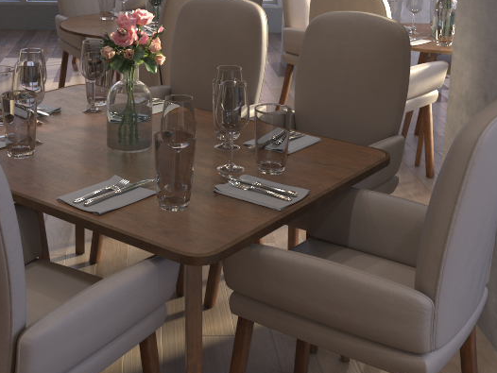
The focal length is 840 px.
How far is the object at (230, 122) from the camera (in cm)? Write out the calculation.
Opposite edges: (232, 80), (232, 176)
True size ≈ 26.1 cm
Apparent size = 176 − 80 = 96 px
Distance = focal length × true size ÷ apparent size = 840 × 26.1 ÷ 96 = 228.4 cm
